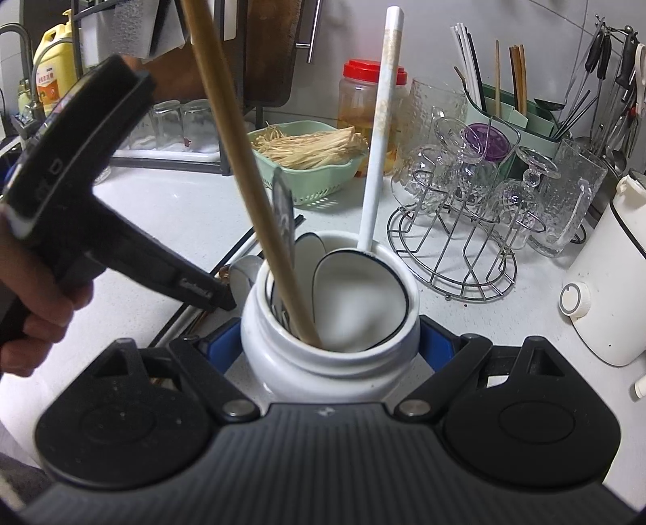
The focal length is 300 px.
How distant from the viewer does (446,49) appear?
1.208 feet

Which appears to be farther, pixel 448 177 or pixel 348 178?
pixel 348 178

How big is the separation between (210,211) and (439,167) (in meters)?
0.270

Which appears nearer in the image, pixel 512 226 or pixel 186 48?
pixel 512 226

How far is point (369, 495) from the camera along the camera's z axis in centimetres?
3.4

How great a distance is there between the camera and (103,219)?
100mm

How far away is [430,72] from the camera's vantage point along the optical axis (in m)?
0.400

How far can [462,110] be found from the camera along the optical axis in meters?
0.347

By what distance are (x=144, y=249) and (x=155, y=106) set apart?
427mm

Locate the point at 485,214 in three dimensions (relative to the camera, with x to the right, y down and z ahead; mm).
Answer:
(193, -42, 327)

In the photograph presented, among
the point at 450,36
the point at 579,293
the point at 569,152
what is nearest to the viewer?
the point at 579,293

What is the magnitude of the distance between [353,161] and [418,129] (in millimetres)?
119

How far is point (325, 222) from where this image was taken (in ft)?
1.138

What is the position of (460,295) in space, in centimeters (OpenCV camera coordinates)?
(13.3, 4.7, 27.7)

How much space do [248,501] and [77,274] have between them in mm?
146

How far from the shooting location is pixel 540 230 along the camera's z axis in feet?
0.955

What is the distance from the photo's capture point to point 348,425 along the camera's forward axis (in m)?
0.050

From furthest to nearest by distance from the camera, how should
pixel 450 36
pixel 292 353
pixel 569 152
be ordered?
pixel 450 36, pixel 569 152, pixel 292 353

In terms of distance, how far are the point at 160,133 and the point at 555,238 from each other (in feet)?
2.027

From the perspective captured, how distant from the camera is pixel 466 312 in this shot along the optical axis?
26.8 centimetres

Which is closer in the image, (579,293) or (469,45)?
(579,293)

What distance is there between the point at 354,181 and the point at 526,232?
0.244 meters

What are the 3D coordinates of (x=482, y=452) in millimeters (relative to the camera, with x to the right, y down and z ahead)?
(28, 37, 40)
